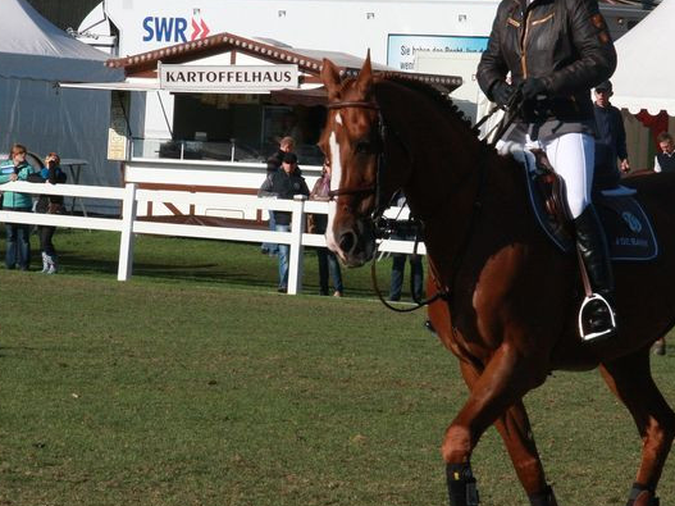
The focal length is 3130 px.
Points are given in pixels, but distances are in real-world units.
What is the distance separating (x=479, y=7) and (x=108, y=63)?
8.06 m

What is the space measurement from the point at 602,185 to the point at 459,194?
5.12ft

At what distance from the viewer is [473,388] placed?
1307 cm

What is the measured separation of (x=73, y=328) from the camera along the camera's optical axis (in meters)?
31.0

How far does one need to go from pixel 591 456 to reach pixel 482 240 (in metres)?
6.57

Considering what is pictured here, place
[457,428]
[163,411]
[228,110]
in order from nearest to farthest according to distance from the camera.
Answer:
[457,428] → [163,411] → [228,110]

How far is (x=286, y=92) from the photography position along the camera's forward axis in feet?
180

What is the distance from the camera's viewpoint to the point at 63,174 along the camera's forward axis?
49294mm

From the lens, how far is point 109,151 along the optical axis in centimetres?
6523

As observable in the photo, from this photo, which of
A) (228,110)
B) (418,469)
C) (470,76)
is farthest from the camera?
(228,110)

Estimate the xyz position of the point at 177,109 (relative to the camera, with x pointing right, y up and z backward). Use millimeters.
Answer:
(-3352, 3003, -65459)

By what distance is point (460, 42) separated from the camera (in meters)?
58.8

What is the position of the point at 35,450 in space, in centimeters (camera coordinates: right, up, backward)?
(-174, -114, -1806)

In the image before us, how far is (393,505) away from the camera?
15.9m

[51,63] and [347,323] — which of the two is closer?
[347,323]

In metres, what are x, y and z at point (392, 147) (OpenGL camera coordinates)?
(0.23, 0.43, -12.85)

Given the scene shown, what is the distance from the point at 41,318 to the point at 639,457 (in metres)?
14.0

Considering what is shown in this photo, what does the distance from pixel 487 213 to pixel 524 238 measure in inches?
8.5

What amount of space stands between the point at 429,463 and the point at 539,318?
547 cm

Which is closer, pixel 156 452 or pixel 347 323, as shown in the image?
pixel 156 452

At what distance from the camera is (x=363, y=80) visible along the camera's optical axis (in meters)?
12.6

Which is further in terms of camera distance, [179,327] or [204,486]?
[179,327]

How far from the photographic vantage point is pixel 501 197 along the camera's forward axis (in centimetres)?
1337
